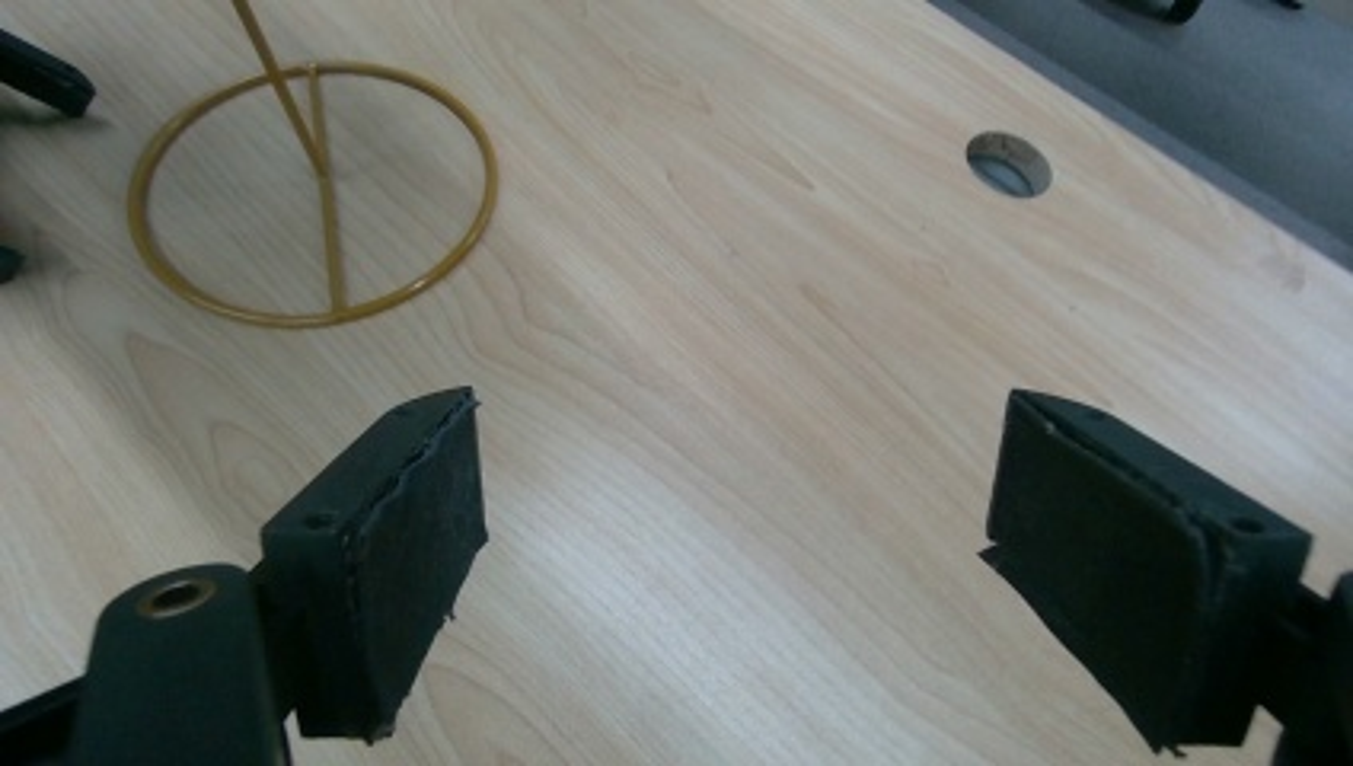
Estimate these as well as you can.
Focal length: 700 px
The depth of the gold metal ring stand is 34.7 centimetres.
